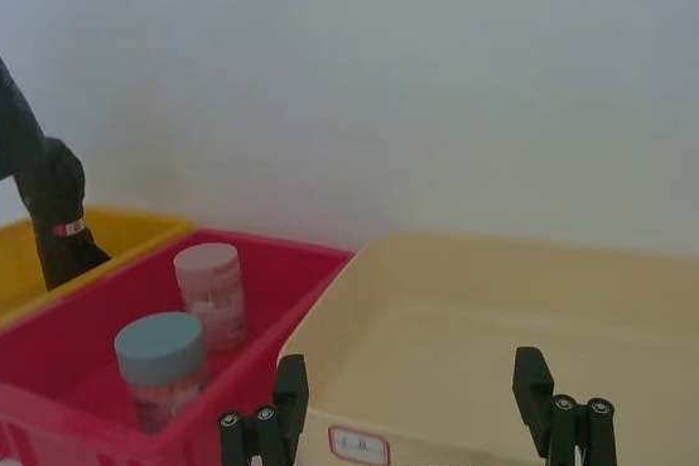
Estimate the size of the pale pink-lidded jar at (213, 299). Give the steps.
True span ≈ 8.8 cm
Edges: (202, 244), (223, 349)
Apparent span = √((223 - 202)² + (349 - 244)²) = 107 px
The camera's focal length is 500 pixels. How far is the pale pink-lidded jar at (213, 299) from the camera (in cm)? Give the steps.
Distance from the camera = focal length · true span / apparent span = 500 · 8.8 / 107 = 41.1 cm
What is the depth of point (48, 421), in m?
0.25
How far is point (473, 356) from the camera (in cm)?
41.4
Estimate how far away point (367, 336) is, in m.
0.42
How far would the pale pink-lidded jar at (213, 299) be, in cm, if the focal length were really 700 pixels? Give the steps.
Distance from the camera = focal length · true span / apparent span = 700 · 8.8 / 107 = 57.6 cm
